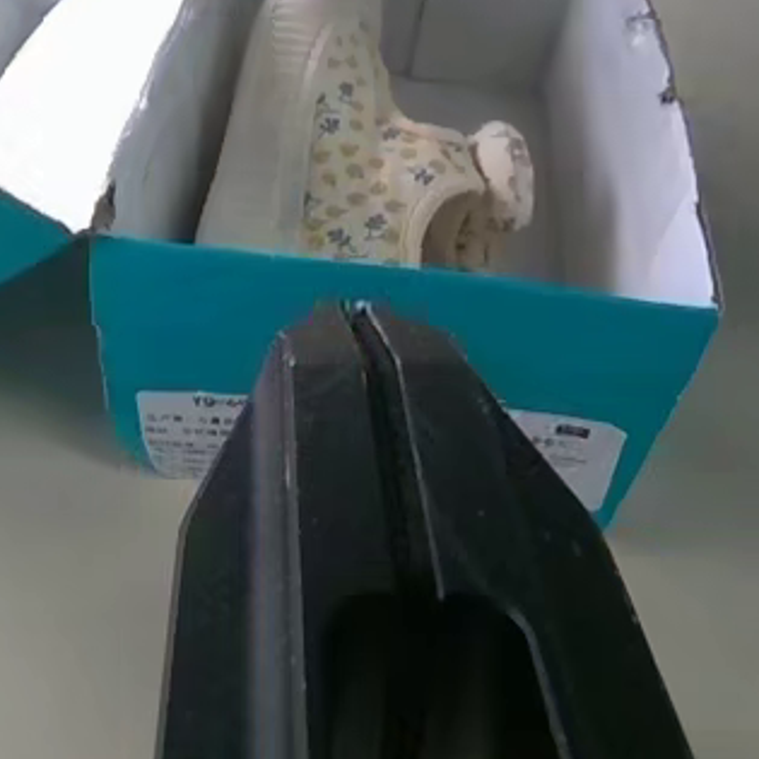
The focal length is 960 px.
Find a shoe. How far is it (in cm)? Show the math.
Location: (326, 172)
Edges: (238, 89), (531, 167)
Apparent span = sqrt((531 - 238)^2 + (167 - 89)^2) = 303 px
Real span: about 8.8 cm
Distance from the camera = focal length * real span / apparent span = 960 * 8.8 / 303 = 27.9 cm
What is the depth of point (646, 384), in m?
0.204
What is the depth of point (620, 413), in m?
0.212
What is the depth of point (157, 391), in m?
0.227
